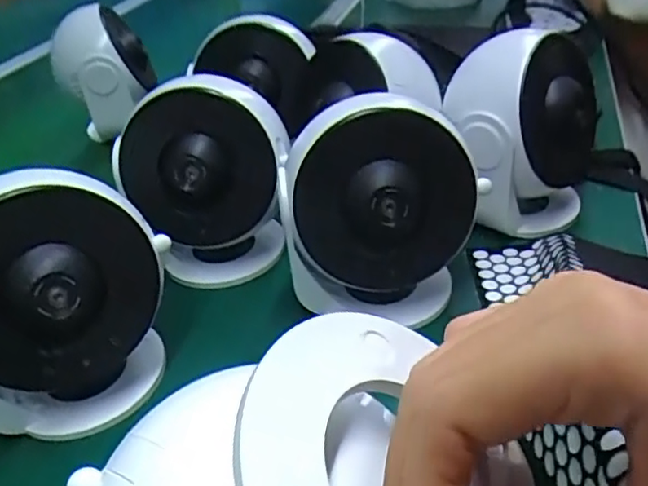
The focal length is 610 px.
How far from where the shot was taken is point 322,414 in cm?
14.1

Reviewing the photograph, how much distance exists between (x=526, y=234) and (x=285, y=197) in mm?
179

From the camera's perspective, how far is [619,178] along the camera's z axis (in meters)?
0.467

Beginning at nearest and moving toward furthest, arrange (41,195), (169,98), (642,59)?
(41,195) < (169,98) < (642,59)

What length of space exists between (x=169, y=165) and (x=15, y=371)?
140 millimetres

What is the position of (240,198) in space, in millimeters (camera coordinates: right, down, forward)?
(-50, -26, 362)

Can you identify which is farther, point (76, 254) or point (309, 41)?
point (309, 41)

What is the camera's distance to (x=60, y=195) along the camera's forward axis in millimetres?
283

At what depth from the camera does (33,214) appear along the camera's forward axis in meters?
0.280

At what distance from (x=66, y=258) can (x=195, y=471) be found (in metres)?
0.159

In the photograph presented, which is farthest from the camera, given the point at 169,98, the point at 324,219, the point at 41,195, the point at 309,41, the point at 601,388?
the point at 309,41

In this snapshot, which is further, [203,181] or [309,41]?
[309,41]

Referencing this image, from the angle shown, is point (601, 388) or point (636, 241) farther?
point (636, 241)

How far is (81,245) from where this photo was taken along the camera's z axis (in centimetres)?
29.3

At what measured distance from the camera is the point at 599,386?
4.37 inches

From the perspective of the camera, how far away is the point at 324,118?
34.8cm

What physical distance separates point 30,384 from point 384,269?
0.183 meters

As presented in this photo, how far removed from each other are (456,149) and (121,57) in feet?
1.261

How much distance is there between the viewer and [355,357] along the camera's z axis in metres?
0.156

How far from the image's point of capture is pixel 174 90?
1.175ft

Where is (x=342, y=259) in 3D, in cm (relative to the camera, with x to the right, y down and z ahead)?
(1.0, 0.9, 32.6)

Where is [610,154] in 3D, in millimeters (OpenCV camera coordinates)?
(228, -70, 483)
